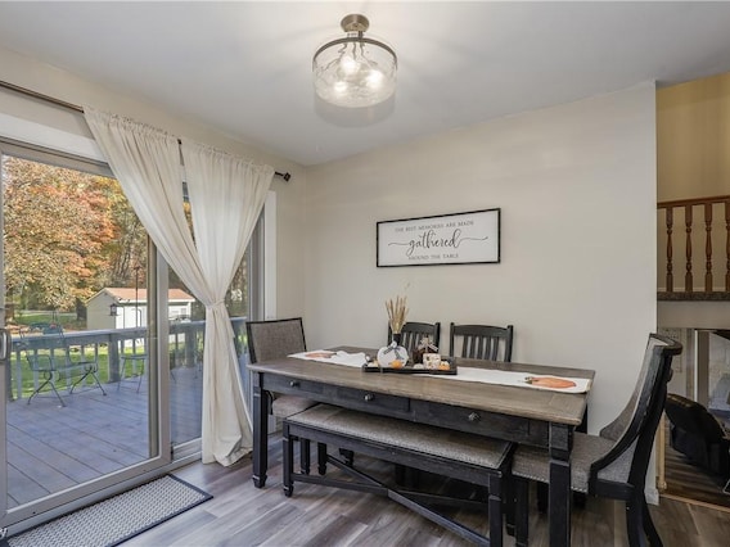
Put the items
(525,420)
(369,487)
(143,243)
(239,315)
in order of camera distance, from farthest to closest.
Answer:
(239,315)
(143,243)
(369,487)
(525,420)

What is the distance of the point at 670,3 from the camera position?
1752 mm

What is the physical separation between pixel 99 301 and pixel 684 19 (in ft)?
11.1

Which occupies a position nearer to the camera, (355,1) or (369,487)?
(355,1)

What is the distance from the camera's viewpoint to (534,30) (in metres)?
1.92

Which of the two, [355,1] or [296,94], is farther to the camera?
[296,94]

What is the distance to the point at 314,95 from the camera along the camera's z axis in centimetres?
252

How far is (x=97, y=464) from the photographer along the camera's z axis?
2.34m

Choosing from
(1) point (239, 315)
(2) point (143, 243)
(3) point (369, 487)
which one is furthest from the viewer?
(1) point (239, 315)

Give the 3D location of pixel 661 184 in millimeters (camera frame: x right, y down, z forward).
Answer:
(3311, -1000, 4616)

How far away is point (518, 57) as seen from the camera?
84.2 inches

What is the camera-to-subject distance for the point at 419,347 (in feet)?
8.11

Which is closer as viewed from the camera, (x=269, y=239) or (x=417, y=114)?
(x=417, y=114)

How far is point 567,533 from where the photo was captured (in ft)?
5.22

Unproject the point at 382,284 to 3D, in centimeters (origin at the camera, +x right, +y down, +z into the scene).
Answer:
(14, 9, 342)

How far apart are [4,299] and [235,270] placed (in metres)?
1.40

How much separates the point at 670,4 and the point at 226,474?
3.48 meters

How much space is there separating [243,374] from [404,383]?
182 cm

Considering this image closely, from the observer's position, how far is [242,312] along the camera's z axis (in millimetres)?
3341

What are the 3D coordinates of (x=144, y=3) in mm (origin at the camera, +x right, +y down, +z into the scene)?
(-945, -1158, 1661)

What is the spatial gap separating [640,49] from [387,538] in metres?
2.80

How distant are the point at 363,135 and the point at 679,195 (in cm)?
374

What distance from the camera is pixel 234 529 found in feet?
6.71
